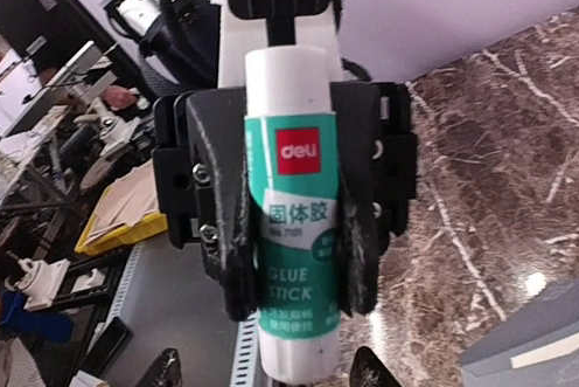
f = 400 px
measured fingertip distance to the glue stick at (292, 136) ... 2 inches
